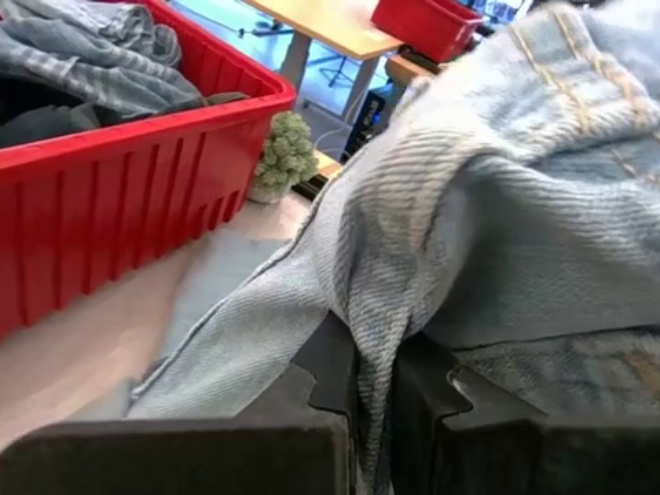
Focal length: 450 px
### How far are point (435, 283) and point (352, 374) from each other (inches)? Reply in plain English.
As the crow flies, point (435, 283) to point (352, 374) is 1.0 inches.

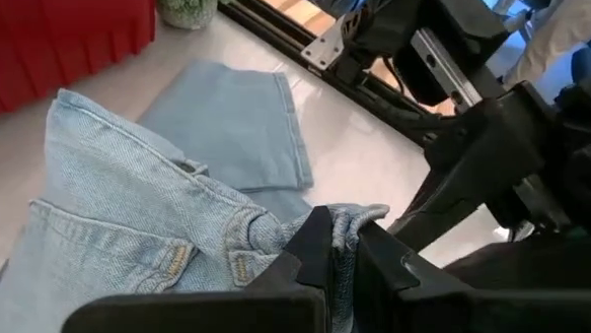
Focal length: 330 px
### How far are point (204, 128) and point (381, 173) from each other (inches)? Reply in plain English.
As the crow flies, point (204, 128) to point (381, 173) is 10.5 inches.

